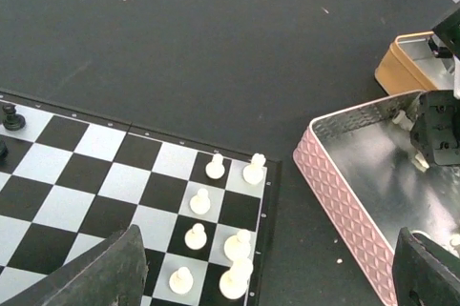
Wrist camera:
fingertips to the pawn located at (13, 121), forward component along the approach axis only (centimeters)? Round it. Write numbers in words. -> Twenty centimetres.
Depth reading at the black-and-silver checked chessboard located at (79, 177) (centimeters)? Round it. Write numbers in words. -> Twenty-nine centimetres.
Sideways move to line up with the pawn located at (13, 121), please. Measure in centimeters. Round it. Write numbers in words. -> Twenty-one centimetres to the left.
